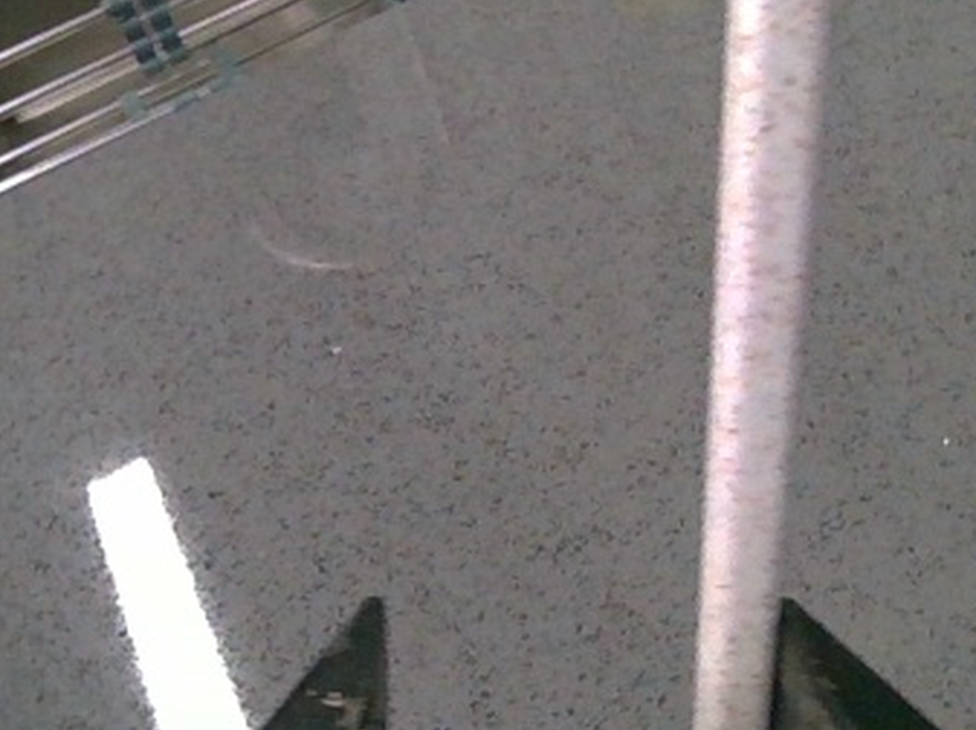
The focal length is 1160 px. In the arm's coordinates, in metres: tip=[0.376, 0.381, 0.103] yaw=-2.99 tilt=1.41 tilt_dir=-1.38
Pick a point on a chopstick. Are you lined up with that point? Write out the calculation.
Chopstick: at (763, 273)
Where the gripper would land, going straight down: below the picture
Offset right in the picture ≈ 0.022 m
Offset up in the picture ≈ 0.002 m
Picture right, in the arm's axes = (cos(yaw), sin(yaw)) = (cos(-2.99), sin(-2.99)) = (-0.989, -0.151)
Picture up, in the arm's axes = (-sin(yaw), cos(yaw)) = (0.151, -0.989)
Move = offset right × picture right + offset up × picture up = 0.022 × (-0.989, -0.151) + 0.002 × (0.151, -0.989) = (-0.021, -0.005) m
New position = tip + move = (0.376, 0.381) + (-0.021, -0.005) = (0.355, 0.376) m
Distance to move = √((-0.021)² + (-0.005)²) = 0.022 m
Lined up (within 0.02 m)? 0.022 ≥ 0.02, so no
